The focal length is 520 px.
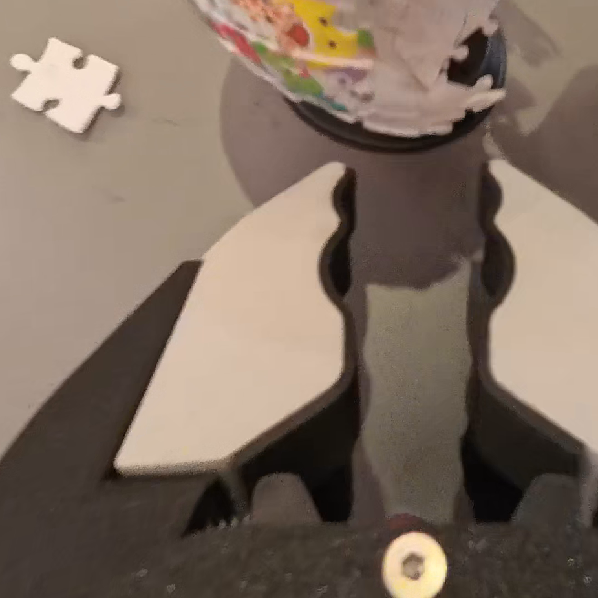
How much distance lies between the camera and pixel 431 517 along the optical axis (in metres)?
0.153

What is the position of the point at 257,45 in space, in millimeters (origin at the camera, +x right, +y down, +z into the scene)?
(-9, -58, 114)

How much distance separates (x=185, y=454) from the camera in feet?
0.235

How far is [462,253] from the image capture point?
0.166 metres

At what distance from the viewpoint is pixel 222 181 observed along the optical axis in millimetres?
182

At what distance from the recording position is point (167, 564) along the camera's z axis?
59 mm

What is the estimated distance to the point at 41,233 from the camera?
185 mm

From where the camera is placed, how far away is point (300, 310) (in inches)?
3.39

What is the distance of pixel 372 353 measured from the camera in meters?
0.164

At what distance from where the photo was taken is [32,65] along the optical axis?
195 mm
